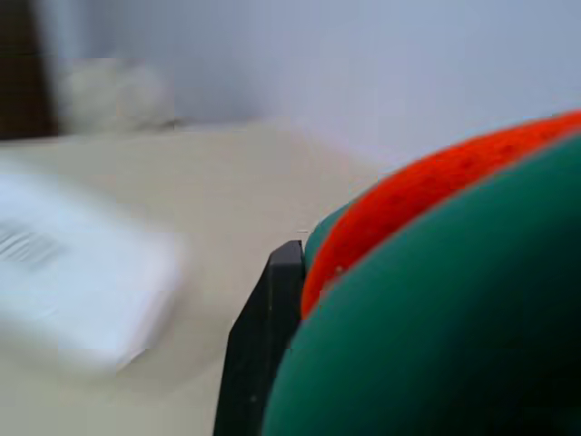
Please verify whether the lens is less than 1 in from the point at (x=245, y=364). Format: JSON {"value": false}
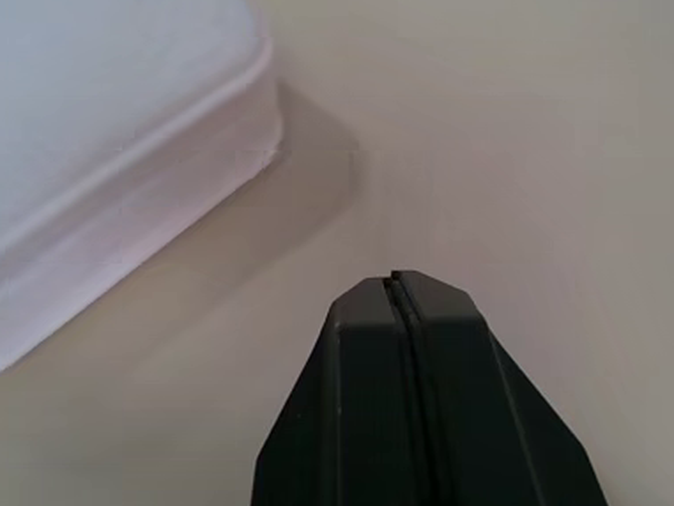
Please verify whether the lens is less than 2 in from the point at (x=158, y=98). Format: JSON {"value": false}
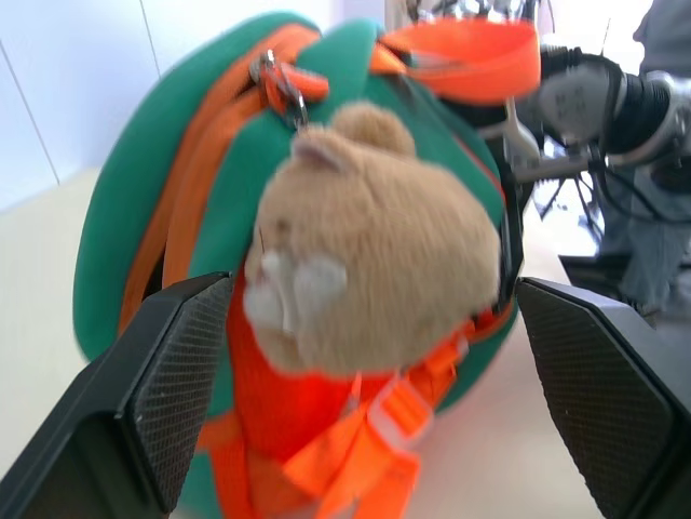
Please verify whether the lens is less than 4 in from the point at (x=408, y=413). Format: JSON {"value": false}
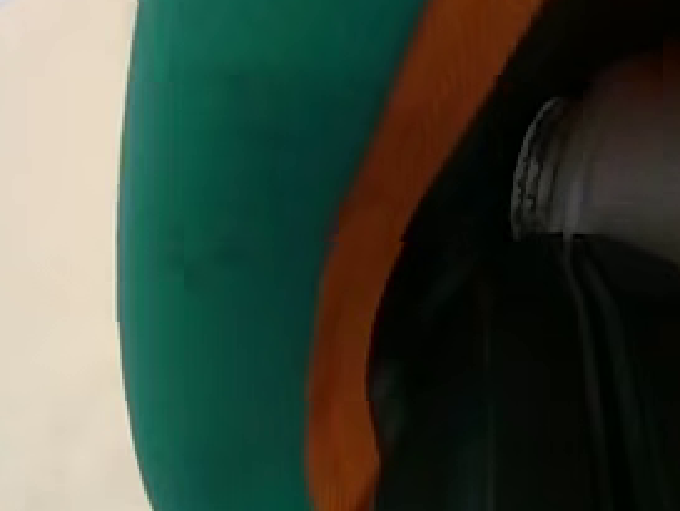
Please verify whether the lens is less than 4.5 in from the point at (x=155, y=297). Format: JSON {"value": true}
